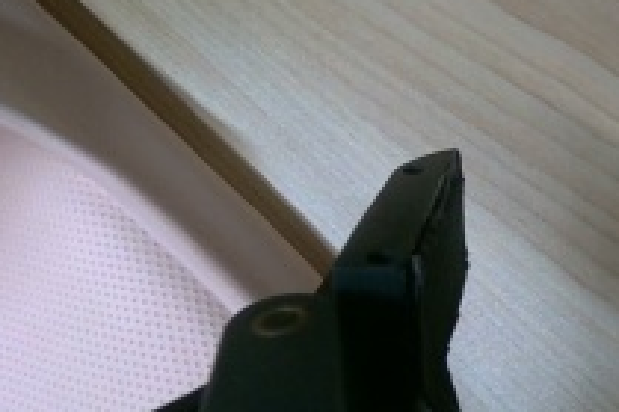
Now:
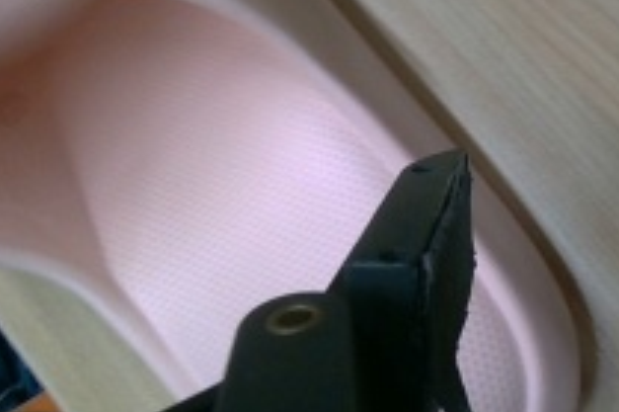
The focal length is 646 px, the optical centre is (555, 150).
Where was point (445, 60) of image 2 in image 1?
[241, 113]
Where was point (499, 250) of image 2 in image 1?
hidden
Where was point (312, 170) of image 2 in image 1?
[76, 253]
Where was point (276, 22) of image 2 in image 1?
[1, 101]
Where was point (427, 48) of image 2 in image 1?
[222, 103]
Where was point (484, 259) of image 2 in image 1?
hidden
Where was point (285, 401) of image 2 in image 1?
on the gripper
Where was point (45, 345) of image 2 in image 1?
out of view
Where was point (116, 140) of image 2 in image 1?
out of view
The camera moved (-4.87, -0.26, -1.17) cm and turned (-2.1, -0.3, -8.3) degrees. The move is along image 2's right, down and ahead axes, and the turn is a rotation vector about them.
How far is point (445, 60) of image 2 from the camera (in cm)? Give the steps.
In image 1: (241, 113)
Lens distortion: small
Without the rotation = (241, 113) rotated by (2.1, 0.3, 8.3) degrees = (254, 45)
Disparity in x = 254 − 445 = -191 px
Pixels from centre = 254 − 555 = -301 px
Depth = (focal length × move right − pixels from centre × move ahead) / disparity = (646 × (-4.87) − (-301) × (-1.17)) / (-191) = (-3146.02 − 352.17) / (-191) = -3498.19 / (-191) = 18.3 cm
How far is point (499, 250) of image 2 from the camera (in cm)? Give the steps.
In image 1: hidden, so can't triangulate
Depth ≈ 15.2 cm
